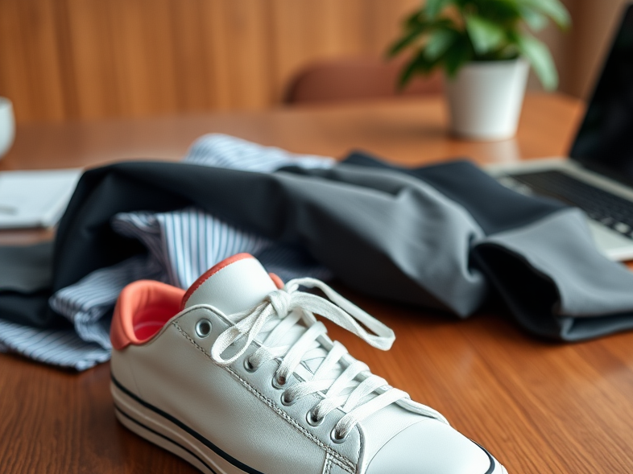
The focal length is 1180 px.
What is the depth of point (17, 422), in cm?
80.7
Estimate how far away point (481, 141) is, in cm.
154.0
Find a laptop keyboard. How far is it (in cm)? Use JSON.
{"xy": [600, 205], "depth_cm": 116.8}
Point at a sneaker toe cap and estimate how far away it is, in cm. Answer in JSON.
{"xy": [424, 461], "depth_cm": 67.5}
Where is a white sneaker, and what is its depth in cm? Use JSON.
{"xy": [296, 415], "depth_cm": 71.0}
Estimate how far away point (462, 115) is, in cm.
153.4
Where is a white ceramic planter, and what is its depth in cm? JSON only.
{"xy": [486, 99], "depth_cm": 151.5}
